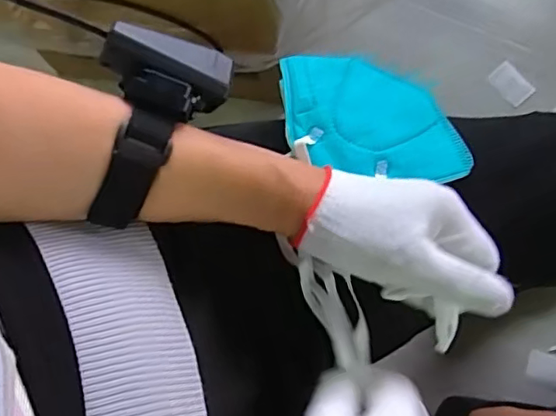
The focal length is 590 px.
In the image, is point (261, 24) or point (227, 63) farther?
point (261, 24)

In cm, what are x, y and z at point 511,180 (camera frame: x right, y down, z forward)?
(16.2, -1.9, 40.6)

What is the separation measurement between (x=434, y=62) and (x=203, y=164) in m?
0.78

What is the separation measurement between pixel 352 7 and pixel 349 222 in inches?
15.12

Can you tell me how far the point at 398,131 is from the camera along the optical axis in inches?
15.61

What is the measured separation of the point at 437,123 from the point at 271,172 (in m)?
0.15

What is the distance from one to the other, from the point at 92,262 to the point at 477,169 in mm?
255

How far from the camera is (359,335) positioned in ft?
1.16

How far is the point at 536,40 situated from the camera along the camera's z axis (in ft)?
3.44

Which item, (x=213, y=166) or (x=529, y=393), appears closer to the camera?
(x=213, y=166)

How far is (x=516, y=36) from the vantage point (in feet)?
3.43

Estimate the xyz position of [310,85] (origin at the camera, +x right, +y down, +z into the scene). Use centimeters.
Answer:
(2.2, -8.5, 40.5)

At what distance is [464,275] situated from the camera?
0.32 meters

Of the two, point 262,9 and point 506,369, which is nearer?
point 262,9

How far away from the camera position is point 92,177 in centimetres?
29.8

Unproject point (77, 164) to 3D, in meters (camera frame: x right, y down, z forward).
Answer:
(-0.100, -0.021, 0.291)

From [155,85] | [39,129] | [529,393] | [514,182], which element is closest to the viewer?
[39,129]

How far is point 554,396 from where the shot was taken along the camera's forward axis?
0.87 m

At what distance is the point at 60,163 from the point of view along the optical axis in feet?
0.94

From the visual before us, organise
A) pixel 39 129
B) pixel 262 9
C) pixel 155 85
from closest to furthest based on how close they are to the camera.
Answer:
1. pixel 39 129
2. pixel 155 85
3. pixel 262 9

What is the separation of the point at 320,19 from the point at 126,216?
1.289 feet

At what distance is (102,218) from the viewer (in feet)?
1.04

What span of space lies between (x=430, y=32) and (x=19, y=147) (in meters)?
0.86
